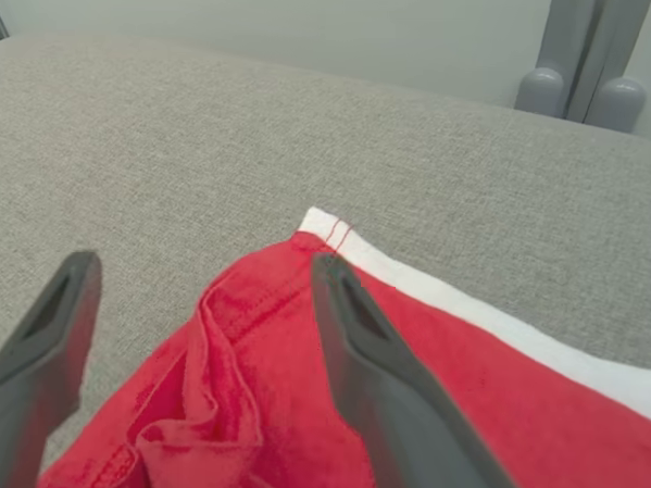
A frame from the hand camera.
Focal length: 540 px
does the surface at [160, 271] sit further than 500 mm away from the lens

No.

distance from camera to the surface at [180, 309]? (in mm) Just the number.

236

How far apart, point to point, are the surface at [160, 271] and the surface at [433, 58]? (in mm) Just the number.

488

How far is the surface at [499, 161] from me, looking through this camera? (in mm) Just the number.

305

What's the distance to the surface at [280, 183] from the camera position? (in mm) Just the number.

292

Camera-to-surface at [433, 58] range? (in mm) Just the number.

641

